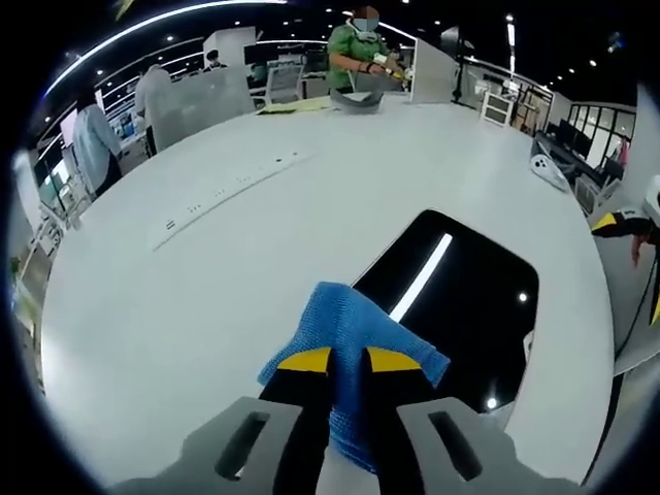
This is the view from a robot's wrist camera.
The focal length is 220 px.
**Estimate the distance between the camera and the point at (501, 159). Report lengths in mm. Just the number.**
408

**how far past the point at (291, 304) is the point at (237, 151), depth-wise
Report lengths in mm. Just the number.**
221

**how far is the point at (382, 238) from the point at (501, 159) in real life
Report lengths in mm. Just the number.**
475

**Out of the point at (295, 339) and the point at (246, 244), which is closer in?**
point at (295, 339)

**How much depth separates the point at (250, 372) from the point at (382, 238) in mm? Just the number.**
84

